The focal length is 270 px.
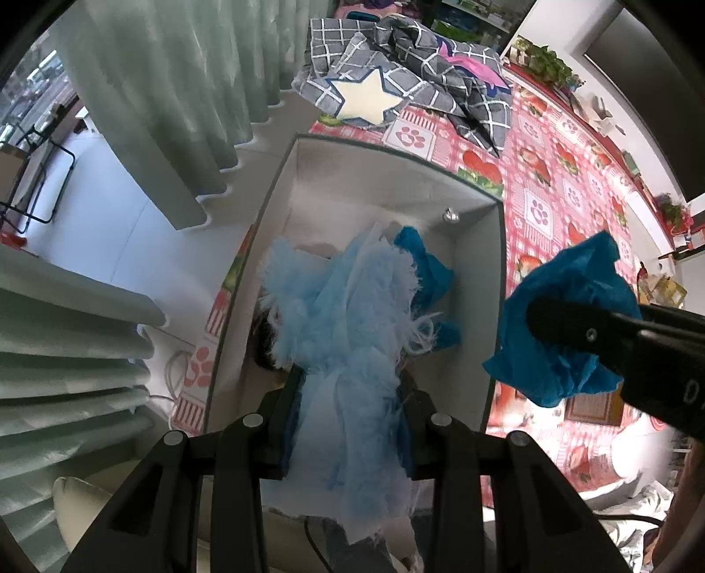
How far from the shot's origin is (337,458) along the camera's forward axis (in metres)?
0.078

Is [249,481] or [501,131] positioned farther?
[501,131]

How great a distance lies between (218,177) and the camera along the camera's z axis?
782mm

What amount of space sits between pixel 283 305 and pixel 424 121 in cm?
39.6

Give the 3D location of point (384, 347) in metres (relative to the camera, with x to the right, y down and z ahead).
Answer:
(0.015, 0.019, 0.105)

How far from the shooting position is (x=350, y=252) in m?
0.120

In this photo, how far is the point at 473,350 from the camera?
222 mm

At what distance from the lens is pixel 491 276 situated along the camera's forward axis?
21.9 centimetres

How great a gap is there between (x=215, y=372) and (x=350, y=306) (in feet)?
0.345

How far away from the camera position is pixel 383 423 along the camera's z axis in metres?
0.086

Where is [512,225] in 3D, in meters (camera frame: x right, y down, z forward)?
(0.244, -0.110, 0.333)

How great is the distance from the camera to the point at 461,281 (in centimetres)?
27.4

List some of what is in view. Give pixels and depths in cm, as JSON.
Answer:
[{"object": "star", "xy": [364, 97], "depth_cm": 31.1}, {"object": "open grey box", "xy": [494, 282], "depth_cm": 21.3}, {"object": "fluffy light blue cloth", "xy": [348, 326], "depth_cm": 10.6}, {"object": "dark blue cloth", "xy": [425, 265], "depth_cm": 26.6}, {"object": "teal cloth", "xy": [568, 277], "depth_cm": 9.1}]

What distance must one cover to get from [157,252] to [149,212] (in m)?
0.195

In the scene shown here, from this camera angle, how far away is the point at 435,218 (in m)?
0.284

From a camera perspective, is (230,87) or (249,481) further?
(230,87)

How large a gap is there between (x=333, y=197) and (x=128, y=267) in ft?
3.093
